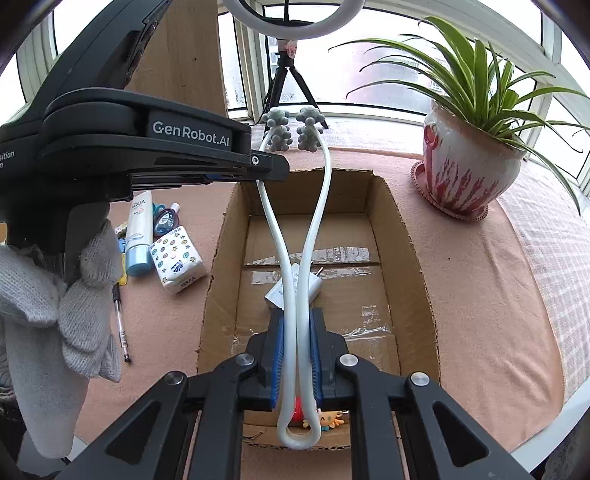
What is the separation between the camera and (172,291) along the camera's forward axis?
0.214 meters

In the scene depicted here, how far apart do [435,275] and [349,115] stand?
428 mm

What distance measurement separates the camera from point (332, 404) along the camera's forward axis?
59 mm

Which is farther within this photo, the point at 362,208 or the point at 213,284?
the point at 362,208

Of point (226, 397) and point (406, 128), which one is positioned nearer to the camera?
point (226, 397)

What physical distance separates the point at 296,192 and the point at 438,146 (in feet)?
0.596

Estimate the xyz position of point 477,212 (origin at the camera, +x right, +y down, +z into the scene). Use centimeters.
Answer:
(27.0, -4.6, 26.5)

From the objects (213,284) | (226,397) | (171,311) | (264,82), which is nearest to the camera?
(226,397)

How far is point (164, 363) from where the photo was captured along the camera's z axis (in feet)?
0.576

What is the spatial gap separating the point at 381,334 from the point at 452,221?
198 mm

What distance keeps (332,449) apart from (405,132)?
561 millimetres

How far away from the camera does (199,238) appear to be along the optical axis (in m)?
0.272

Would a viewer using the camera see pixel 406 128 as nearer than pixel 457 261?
No

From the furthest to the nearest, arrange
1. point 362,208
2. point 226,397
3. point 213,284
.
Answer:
1. point 362,208
2. point 213,284
3. point 226,397

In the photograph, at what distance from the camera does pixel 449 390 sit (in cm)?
14.3

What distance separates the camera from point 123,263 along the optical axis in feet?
0.822

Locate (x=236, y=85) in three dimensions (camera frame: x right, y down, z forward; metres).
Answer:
(-0.143, -0.379, 0.461)

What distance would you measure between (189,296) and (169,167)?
0.177 meters

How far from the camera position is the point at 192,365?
176 millimetres

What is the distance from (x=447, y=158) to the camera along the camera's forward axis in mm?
218

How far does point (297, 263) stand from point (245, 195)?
3.78 inches

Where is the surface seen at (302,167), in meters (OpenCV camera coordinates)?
(0.012, -0.112, 0.349)

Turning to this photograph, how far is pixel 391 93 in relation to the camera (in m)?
0.472
